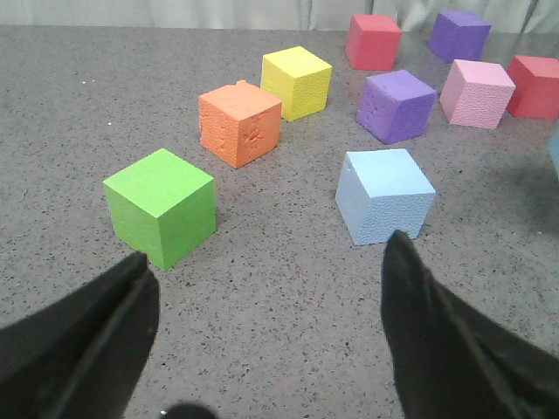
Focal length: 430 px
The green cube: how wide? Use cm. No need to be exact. 9cm
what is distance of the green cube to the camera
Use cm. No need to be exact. 32cm
